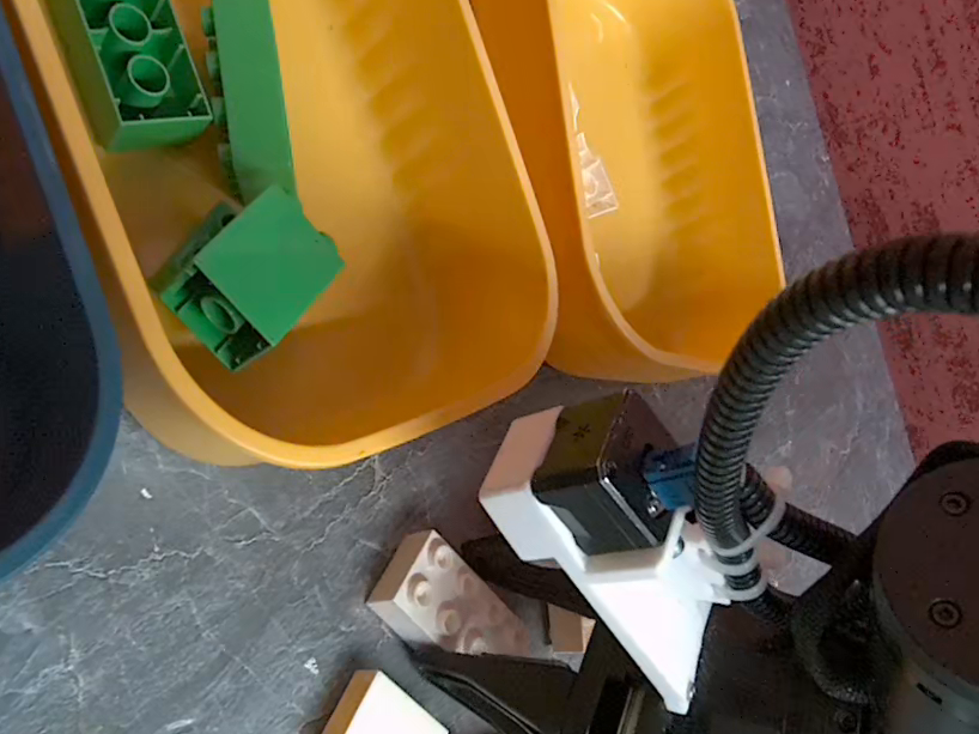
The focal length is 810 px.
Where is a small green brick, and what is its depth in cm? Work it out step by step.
Position in the image: (248, 274)
Edge pixels: (191, 331), (305, 217)
Size in the image = sqrt((305 - 191)^2 + (331 - 217)^2) = 161 px
Real size: about 4.9 cm
Depth = focal length * real size / size in the image = 810 * 4.9 / 161 = 24.7 cm
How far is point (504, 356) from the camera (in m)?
0.30
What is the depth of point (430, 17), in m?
0.32
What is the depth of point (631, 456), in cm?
20.8
